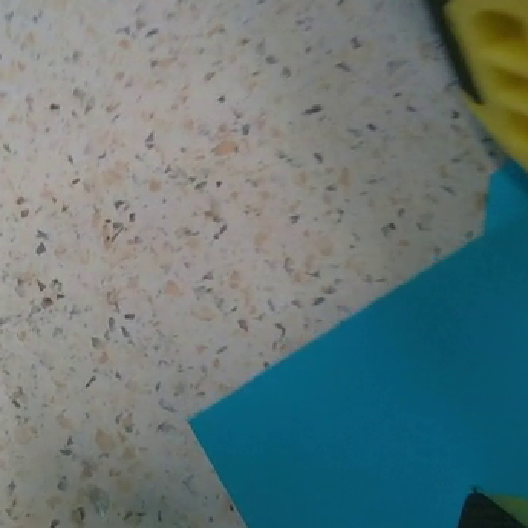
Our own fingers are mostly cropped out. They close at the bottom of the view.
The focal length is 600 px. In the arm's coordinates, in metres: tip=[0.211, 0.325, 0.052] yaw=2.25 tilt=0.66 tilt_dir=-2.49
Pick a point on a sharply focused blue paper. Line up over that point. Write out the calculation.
Sharply focused blue paper: pixel (518, 372)
Where the gripper would land: (199, 495)
Gap right in the image ≈ 0.067 m
Gap up in the image ≈ 0.026 m
Image right, in the arm's axes = (cos(yaw), sin(yaw)) = (cos(2.25), sin(2.25)) = (-0.628, 0.778)
Image up, in the arm's axes = (-sin(yaw), cos(yaw)) = (-0.778, -0.628)
Move = gap right × image right + gap up × image up = 0.067 × (-0.628, 0.778) + 0.026 × (-0.778, -0.628) = (-0.062, 0.036) m
Goal = tip + move = (0.211, 0.325) + (-0.062, 0.036) = (0.149, 0.361) m
Length of the move = √((-0.062)² + 0.036²) = 0.072 m
Lined up before moving (within 0.02 m)? 0.072 ≥ 0.02, so no
